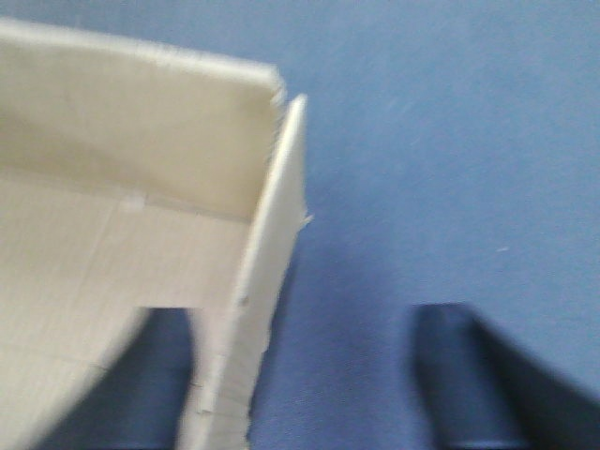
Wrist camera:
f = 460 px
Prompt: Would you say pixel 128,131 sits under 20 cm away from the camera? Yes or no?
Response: no

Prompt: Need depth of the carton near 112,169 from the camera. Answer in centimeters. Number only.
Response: 37.4

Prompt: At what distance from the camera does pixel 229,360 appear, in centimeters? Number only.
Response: 17.4

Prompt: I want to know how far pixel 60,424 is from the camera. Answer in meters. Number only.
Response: 0.071

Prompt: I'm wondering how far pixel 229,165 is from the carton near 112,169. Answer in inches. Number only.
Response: 3.9

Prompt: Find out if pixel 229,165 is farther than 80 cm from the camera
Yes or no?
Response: no

